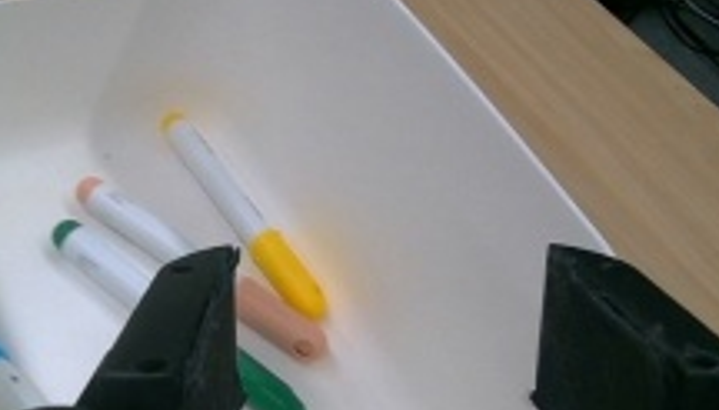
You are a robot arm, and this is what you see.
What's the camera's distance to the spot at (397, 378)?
About 30.4 cm
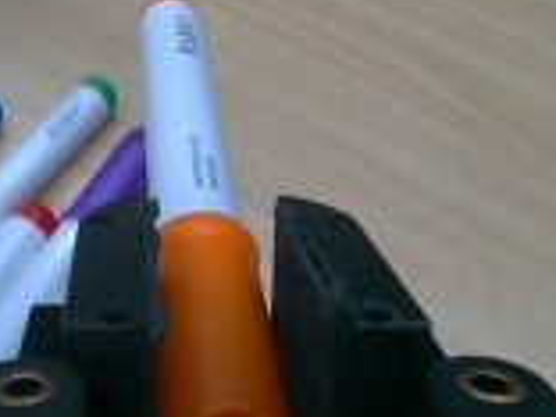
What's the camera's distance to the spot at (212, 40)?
About 29.6 cm
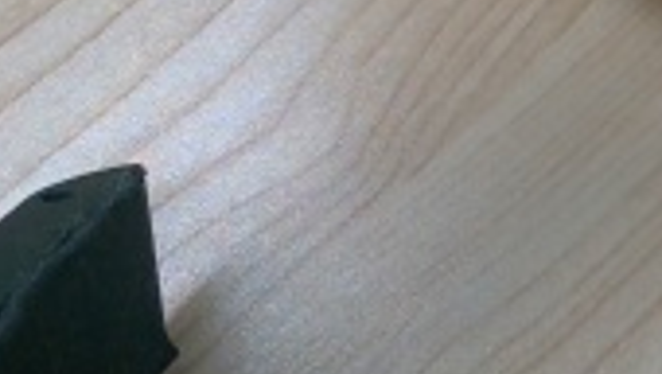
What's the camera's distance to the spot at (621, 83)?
About 12.1 cm
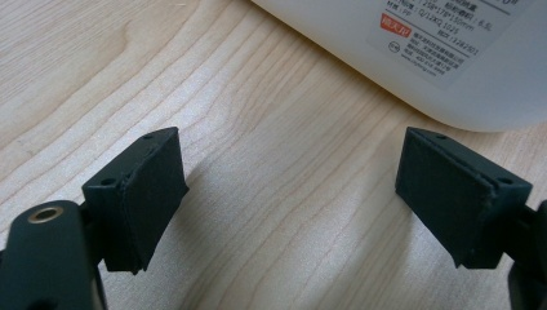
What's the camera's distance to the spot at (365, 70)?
About 11.4 cm
